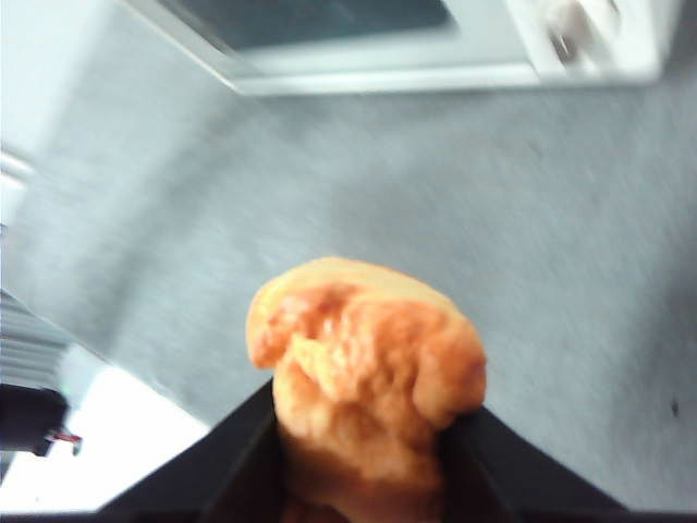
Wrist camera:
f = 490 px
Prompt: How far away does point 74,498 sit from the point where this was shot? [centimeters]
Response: About 44.7 centimeters from the camera.

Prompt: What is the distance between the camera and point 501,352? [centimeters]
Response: Its depth is about 28.4 centimeters.

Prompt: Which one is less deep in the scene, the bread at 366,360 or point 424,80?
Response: The bread at 366,360 is closer.

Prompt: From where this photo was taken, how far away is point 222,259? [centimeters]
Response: Estimated at 44.8 centimeters.

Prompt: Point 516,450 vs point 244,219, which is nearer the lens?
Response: Point 516,450 is in front.

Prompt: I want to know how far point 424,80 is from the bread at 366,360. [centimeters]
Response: Around 30.2 centimeters, point to point.

